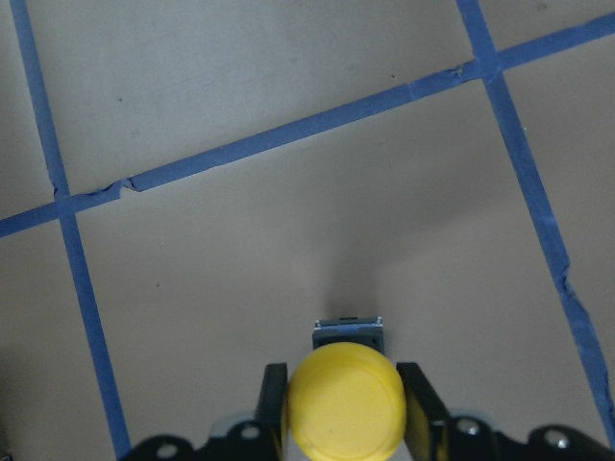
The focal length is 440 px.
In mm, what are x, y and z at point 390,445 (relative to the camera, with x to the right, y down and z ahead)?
(24, 67, 136)

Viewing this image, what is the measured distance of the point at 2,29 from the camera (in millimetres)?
268

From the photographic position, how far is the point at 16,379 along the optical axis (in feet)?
0.824

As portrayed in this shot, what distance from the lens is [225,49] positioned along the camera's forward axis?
24.4cm

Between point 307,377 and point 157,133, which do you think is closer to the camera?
point 307,377

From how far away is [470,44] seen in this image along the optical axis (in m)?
0.222

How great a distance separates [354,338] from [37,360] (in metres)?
0.188

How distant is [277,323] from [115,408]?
102mm

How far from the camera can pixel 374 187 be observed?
0.225m

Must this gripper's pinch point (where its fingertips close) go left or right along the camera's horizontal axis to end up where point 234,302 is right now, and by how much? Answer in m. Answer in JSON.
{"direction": "left", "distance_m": 0.052}

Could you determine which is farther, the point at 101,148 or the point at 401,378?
the point at 101,148

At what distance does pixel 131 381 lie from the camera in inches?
9.45

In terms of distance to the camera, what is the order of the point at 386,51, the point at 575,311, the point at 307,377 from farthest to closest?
the point at 386,51 → the point at 575,311 → the point at 307,377

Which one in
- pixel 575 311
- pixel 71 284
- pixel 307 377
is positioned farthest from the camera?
pixel 71 284

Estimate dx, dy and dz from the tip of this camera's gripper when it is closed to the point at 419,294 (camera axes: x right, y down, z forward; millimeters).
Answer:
(41, -27, 59)

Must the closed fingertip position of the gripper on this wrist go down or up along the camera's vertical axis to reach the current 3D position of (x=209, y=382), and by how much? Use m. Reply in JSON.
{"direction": "down", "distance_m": 0.021}

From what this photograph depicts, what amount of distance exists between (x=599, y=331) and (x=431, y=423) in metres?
0.132

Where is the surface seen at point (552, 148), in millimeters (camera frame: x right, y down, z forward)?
(115, -38, 213)

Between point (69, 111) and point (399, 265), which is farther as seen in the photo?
point (69, 111)

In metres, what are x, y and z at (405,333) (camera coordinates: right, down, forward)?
(0.046, 0.052, 0.218)

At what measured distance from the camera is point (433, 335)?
216 mm

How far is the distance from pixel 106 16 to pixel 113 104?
53mm

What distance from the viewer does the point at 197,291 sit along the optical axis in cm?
23.7

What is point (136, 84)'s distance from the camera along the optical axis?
9.88 inches

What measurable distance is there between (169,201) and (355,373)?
151 millimetres

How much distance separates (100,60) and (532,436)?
274 mm

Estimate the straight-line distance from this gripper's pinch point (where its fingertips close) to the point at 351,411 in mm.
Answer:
23
